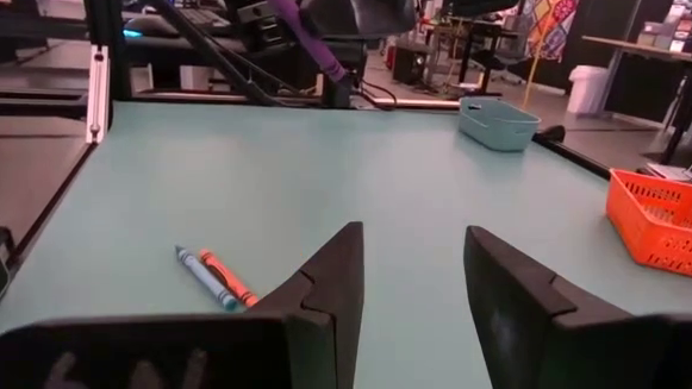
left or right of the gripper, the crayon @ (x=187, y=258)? Left, that's it.
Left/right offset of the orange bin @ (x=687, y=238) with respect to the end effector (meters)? Something like 0.298 m to the right.
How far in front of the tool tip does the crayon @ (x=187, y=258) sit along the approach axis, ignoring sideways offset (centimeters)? That'd be 17.2 cm.
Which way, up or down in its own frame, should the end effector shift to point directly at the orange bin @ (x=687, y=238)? Move the gripper down.
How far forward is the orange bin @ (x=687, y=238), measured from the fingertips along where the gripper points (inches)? 9.6 in along the approach axis.
